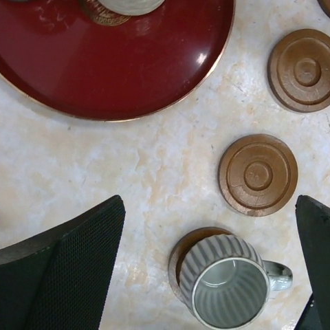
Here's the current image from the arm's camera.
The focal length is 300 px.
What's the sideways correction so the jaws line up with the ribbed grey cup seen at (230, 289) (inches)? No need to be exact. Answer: About 1 inch to the right, I think.
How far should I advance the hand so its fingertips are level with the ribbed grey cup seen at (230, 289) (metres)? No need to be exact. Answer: Roughly 0.04 metres ahead of the tips.
